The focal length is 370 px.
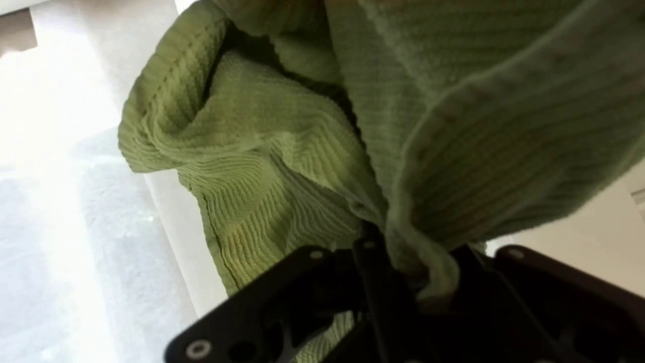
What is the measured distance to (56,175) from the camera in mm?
371

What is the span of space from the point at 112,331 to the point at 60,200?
0.14m

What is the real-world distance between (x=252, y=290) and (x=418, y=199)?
0.177ft

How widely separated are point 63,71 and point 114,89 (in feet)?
0.19

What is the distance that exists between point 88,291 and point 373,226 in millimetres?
348

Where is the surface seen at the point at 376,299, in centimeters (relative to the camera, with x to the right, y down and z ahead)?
(1.3, 2.9, 9.1)

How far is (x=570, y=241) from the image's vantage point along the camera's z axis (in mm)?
340

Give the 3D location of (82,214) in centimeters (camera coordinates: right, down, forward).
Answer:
(-24.0, 3.1, 36.8)

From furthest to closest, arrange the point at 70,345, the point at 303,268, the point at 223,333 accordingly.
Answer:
the point at 70,345
the point at 303,268
the point at 223,333

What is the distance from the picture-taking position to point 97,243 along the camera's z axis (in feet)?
1.20

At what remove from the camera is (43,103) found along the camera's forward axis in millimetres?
376

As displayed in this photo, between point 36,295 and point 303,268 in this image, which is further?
point 36,295

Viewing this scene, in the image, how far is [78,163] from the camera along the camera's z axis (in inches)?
14.61

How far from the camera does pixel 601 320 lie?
9.6cm

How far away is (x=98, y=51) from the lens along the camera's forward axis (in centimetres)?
37.8

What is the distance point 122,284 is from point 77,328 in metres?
0.06

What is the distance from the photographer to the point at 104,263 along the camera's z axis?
1.198ft

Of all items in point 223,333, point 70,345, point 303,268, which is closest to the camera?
point 223,333

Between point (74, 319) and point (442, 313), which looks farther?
point (74, 319)

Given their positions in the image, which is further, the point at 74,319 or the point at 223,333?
the point at 74,319

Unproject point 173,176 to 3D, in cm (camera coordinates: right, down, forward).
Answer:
(-15.0, -0.7, 36.7)

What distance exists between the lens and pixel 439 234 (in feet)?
0.37

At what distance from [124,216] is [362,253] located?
0.33 meters
